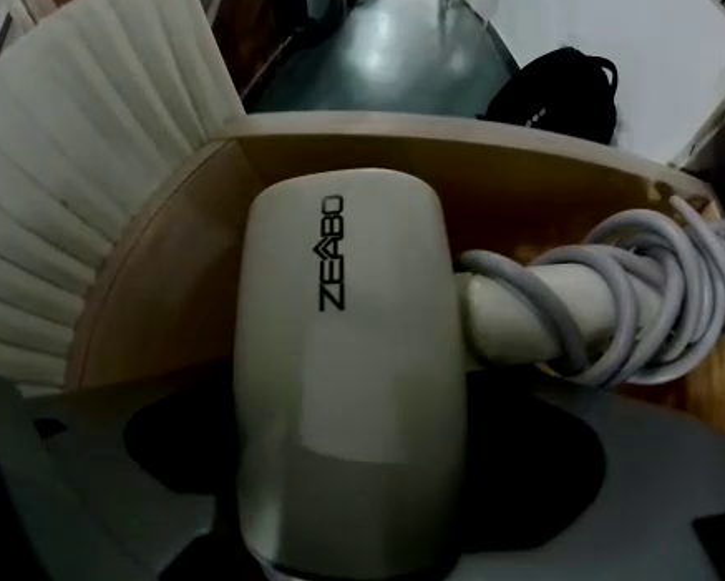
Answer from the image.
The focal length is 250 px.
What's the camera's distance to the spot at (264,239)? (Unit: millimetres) 78mm.
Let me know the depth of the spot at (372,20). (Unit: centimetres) 112.4cm.
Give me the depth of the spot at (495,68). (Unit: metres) 0.957m.
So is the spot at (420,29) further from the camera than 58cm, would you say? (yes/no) Yes.
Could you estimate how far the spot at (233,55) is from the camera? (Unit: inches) 23.3in.
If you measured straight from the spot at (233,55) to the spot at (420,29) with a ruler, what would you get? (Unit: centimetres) 137.3cm.
